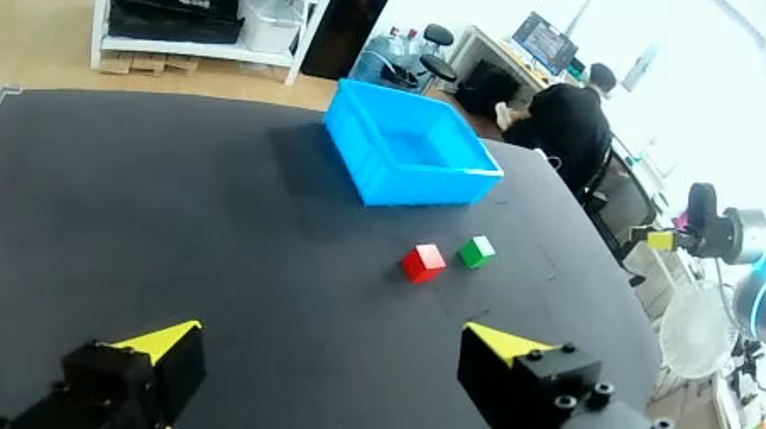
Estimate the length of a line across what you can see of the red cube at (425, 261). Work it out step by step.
Physical size ≈ 4.3 cm
Edges: (404, 273), (440, 254)
Apparent size = √((440 - 404)² + (273 - 254)²) = 41 px
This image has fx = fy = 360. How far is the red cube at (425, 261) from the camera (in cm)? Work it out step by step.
Distance = focal length × physical size / apparent size = 360 × 4.3 / 41 = 37.8 cm
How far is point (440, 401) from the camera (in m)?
0.279
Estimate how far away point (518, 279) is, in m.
0.448
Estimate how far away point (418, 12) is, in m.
2.324
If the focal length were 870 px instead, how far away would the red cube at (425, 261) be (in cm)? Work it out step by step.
Distance = focal length × physical size / apparent size = 870 × 4.3 / 41 = 91.2 cm
